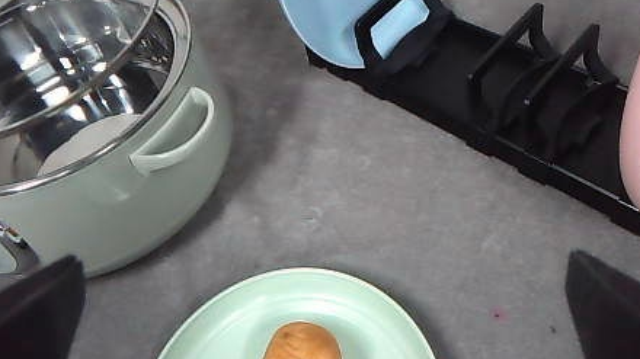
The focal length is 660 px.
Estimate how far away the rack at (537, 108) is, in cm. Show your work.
Actual size: about 13.0 cm
Edges: (520, 171), (597, 26)
Size in the image = sqrt((597 - 520)^2 + (171 - 26)^2) = 164 px
Depth = focal length * actual size / size in the image = 660 * 13.0 / 164 = 52.3 cm
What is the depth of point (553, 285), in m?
0.468
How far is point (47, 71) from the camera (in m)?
0.579
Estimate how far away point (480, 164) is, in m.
0.545
